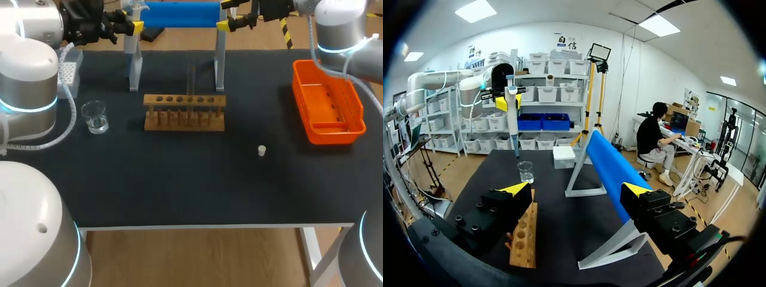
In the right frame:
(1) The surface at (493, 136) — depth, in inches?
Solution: 76.9 inches
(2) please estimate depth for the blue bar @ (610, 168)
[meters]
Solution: 0.228 meters
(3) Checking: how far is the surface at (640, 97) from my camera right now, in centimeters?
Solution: 251.7 centimeters
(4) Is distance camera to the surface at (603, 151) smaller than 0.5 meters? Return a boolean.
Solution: true
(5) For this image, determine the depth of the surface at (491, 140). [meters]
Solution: 1.844 meters
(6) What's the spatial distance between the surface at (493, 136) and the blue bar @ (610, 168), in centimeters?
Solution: 234.2 centimeters
